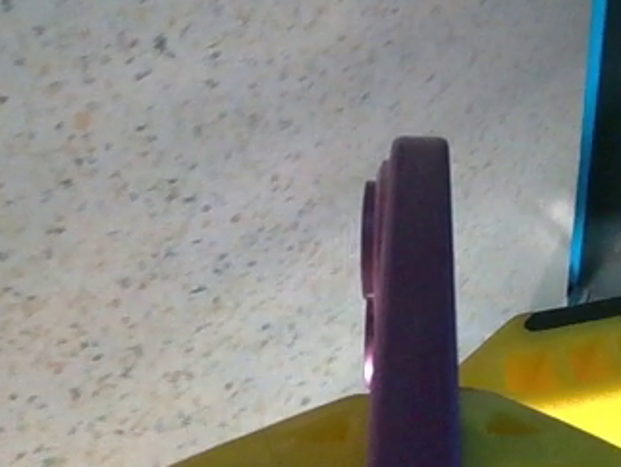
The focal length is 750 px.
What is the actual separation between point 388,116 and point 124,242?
12.7 cm

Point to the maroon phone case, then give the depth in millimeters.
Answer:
[413, 352], 70 millimeters

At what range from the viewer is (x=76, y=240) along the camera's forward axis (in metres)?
0.174

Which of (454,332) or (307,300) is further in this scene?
(307,300)

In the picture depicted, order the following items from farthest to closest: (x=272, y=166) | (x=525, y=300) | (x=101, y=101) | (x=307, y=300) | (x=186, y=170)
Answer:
(x=525, y=300) → (x=307, y=300) → (x=272, y=166) → (x=186, y=170) → (x=101, y=101)

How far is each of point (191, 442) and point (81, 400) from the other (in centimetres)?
4.8

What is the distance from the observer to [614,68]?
0.554m

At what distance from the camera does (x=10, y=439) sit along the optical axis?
17.3 cm

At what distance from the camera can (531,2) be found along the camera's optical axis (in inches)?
15.02

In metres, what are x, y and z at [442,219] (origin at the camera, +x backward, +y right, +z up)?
(-0.084, 0.015, 0.002)

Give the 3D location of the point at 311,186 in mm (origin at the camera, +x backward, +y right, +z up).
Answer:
(-246, 1, 16)

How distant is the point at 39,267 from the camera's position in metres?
0.168

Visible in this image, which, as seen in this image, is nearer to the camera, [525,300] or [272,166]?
[272,166]

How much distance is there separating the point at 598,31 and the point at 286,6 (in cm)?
40.2

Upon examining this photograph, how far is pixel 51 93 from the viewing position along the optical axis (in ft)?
0.520

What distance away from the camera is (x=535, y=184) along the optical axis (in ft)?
1.477

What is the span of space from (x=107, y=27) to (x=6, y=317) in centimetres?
6.4

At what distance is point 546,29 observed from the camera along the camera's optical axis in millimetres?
412
